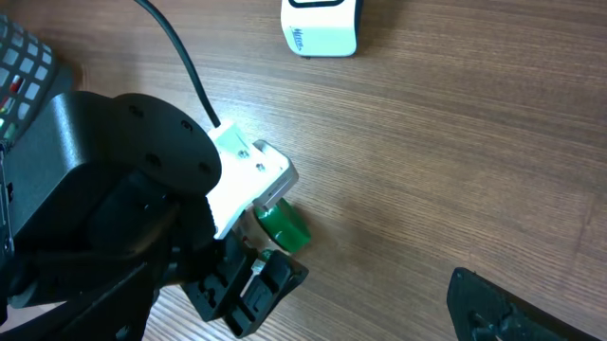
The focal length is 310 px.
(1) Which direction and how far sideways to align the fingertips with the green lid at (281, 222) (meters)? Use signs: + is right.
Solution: -0.020
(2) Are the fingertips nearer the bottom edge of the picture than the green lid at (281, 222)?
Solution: yes
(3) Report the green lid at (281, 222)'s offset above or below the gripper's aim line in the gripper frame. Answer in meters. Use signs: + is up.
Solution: -0.101
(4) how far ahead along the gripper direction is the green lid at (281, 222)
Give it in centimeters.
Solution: 18.1
